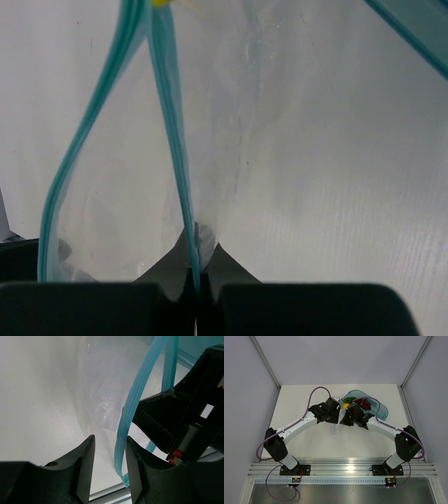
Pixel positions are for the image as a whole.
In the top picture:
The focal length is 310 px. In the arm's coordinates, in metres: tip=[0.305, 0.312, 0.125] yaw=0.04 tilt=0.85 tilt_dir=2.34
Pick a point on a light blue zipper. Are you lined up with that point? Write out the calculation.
Light blue zipper: pixel (173, 124)
Spot straight below the gripper: (288, 183)
Error right in the picture ≈ -0.115 m
Error up in the picture ≈ 0.040 m
Picture right, in the arm's axes = (cos(yaw), sin(yaw)) = (cos(0.04), sin(0.04)) = (0.999, 0.040)
Picture up, in the arm's axes = (-sin(yaw), cos(yaw)) = (-0.040, 0.999)
Move = error right · picture right + error up · picture up = -0.115 · (0.999, 0.040) + 0.040 · (-0.040, 0.999) = (-0.116, 0.035) m
Target = tip + move = (0.305, 0.312) + (-0.116, 0.035) = (0.189, 0.347) m
Length of the move = √((-0.116)² + 0.035²) = 0.121 m
Lined up (within 0.02 m)? 0.121 ≥ 0.02, so no
